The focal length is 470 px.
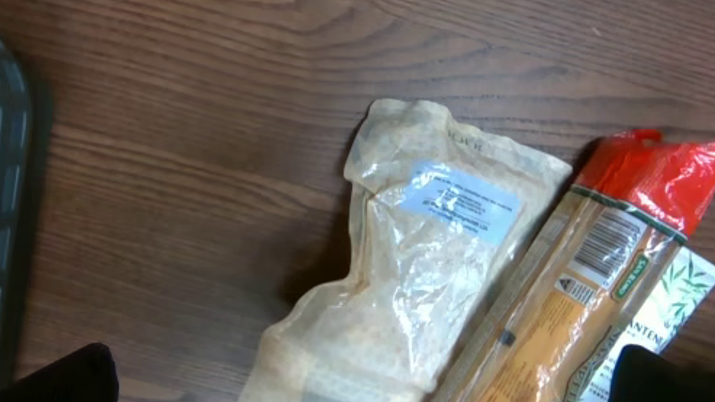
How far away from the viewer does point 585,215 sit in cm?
28.5

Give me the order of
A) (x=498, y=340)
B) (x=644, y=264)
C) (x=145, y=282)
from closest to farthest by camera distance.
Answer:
(x=644, y=264), (x=498, y=340), (x=145, y=282)

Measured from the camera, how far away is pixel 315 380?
28.6 cm

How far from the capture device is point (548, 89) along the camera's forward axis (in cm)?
31.7

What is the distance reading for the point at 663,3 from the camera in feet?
1.029

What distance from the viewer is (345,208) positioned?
1.051ft

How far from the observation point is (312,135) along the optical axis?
1.033ft

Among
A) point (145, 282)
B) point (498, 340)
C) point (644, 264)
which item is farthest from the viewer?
point (145, 282)

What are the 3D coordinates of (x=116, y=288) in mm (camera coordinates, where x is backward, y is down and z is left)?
(-321, 60, 166)

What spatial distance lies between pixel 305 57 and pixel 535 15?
0.508 feet

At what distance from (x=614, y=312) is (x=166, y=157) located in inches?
11.59

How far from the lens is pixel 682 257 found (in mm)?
323

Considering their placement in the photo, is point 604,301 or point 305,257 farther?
point 305,257

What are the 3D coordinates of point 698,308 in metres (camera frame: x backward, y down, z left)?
(-0.336, 0.077, -0.246)

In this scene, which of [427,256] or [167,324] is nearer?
[427,256]

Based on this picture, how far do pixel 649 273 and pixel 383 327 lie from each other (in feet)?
0.514

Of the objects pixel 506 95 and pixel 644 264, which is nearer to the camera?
pixel 644 264

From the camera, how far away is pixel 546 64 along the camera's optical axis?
315mm

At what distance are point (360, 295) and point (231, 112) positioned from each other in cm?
14.6

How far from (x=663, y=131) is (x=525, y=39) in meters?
0.115

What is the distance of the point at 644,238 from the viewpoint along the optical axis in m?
0.265

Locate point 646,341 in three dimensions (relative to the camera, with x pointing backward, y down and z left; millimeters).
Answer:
(-307, 93, -190)

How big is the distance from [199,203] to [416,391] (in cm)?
19.4
